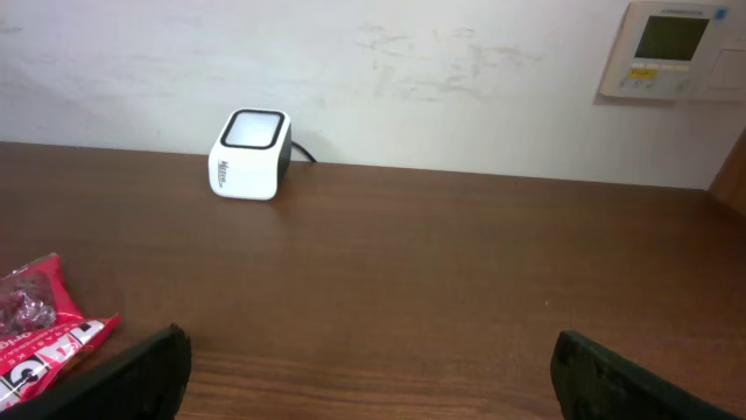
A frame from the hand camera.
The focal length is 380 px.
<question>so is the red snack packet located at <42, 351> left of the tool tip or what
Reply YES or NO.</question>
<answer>YES.</answer>
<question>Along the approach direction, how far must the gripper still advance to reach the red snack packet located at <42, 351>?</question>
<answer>4.4 inches.</answer>
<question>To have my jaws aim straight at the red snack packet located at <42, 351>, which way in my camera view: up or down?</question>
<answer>Down.</answer>
